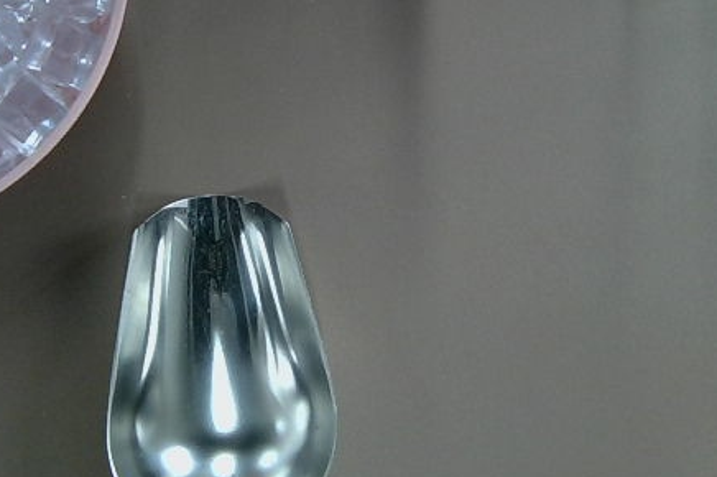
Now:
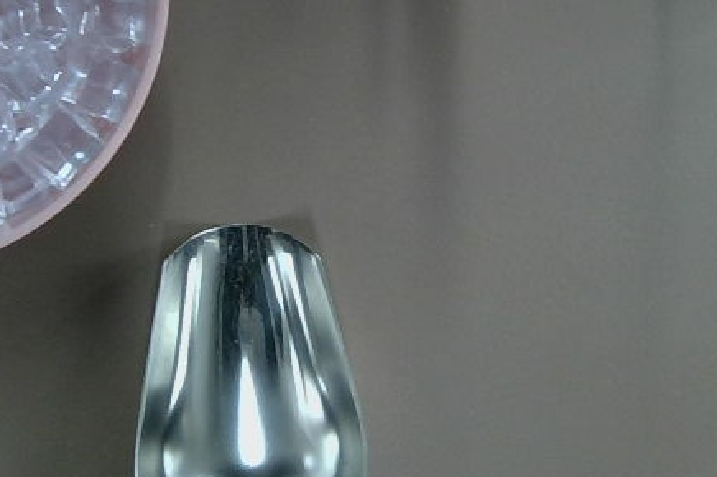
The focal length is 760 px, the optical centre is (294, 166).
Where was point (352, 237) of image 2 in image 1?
[323, 208]
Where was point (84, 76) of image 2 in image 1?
[49, 45]
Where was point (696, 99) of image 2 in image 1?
[662, 68]
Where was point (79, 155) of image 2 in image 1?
[46, 123]
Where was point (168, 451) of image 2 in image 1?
[140, 419]
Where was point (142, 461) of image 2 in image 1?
[114, 428]
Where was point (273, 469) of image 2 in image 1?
[245, 435]
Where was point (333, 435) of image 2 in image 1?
[304, 401]
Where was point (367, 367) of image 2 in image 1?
[340, 336]
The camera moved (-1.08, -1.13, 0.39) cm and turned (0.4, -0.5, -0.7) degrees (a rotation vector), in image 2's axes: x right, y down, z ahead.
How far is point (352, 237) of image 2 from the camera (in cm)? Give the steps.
In image 1: (323, 208)
Lens distortion: small
Corrected for the turn = (323, 208) rotated by (-0.4, 0.5, 0.7) degrees = (329, 214)
Shift in x = 329 − 352 = -23 px
Pixels from centre = 329 − 294 = 35 px
Depth = (focal length × move right − pixels from centre × move ahead) / shift = (760 × (-1.08) − 35 × 0.39) / (-23) = (-820.8 − 13.65) / (-23) = -834.45 / (-23) = 36.3 cm
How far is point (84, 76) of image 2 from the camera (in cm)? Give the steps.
In image 1: (49, 45)
Lens distortion: small
Corrected for the turn = (49, 45) rotated by (-0.4, 0.5, 0.7) degrees = (58, 48)
Shift in y = 48 − 76 = -28 px
Pixels from centre = 48 − 166 = -118 px
Depth = (focal length × move down − pixels from centre × move ahead) / shift = (760 × (-1.13) − (-118) × 0.39) / (-28) = (-858.8 − (-46.02)) / (-28) = -812.78 / (-28) = 29.0 cm
